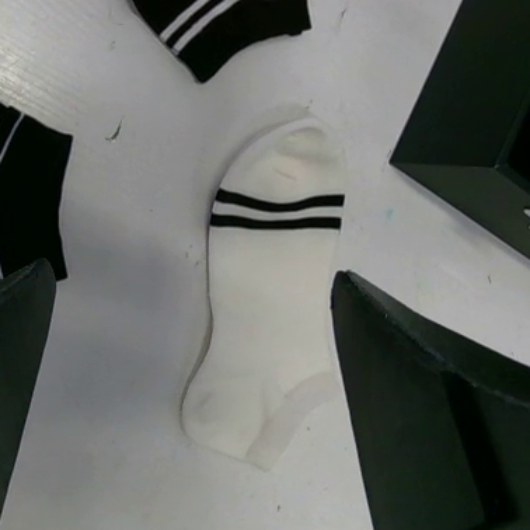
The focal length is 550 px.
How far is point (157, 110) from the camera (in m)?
0.27
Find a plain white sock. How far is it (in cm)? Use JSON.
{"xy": [267, 369], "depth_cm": 30.8}
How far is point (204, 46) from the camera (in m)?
0.27
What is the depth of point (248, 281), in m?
0.30
